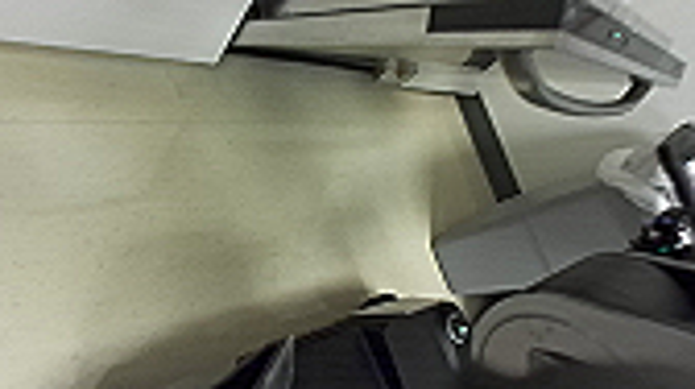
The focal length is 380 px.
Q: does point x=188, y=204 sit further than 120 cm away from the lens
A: no
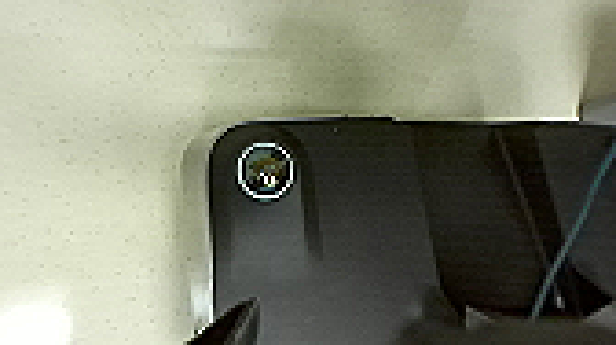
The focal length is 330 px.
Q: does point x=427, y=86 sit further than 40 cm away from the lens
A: yes
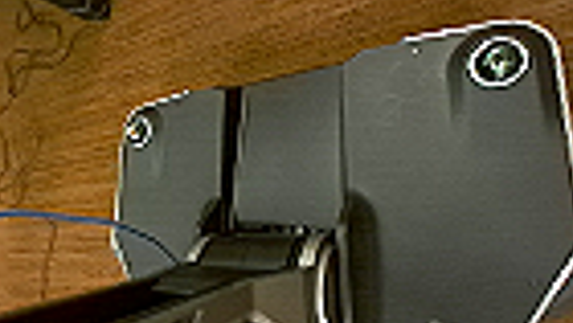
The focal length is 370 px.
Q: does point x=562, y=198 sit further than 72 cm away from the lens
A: no
